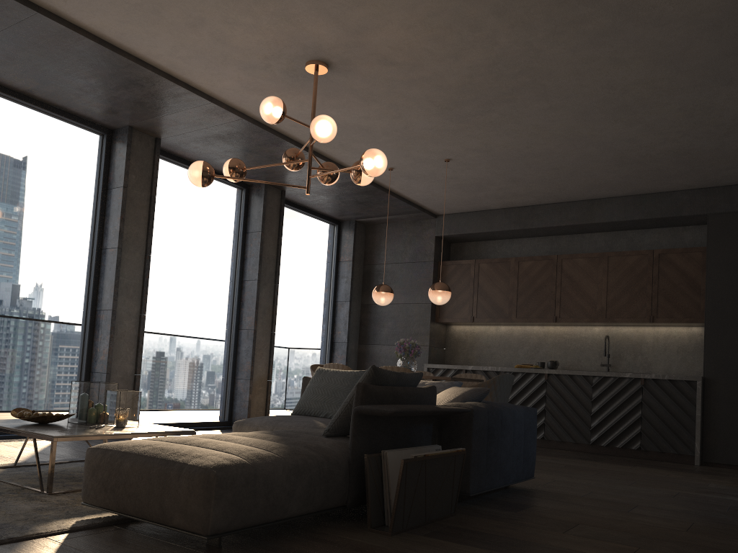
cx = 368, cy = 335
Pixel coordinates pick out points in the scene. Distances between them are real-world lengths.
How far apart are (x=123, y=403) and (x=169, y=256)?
3399 millimetres

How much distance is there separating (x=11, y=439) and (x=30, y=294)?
4.21 ft

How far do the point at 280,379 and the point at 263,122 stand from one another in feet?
11.8

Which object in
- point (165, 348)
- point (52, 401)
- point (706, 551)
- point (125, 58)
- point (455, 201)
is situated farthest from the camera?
point (455, 201)

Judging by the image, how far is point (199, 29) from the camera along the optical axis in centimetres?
443

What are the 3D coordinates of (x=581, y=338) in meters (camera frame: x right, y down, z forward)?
(2.72, 0.05, 8.16)

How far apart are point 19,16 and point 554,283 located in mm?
6214

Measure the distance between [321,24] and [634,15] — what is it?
1.99 meters

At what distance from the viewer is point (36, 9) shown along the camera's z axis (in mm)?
4240

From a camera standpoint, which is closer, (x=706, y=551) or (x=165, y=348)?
(x=706, y=551)

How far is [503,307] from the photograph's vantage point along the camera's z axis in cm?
842

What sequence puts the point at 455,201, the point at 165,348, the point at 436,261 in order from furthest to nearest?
the point at 436,261, the point at 455,201, the point at 165,348

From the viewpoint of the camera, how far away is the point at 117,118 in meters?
6.01

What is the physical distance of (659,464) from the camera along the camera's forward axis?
6637mm

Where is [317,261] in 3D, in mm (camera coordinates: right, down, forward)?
(-735, -1044, 9083)

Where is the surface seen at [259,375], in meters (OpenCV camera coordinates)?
(-1.33, 0.50, 7.76)

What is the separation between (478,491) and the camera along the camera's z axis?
3784 mm

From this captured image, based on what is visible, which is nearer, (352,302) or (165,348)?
(165,348)

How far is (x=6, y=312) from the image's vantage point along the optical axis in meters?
5.52

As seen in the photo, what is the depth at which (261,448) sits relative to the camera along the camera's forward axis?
288 centimetres

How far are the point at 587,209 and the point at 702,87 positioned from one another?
118 inches

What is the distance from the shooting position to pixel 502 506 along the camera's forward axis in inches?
149

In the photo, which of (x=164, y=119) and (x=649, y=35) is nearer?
(x=649, y=35)
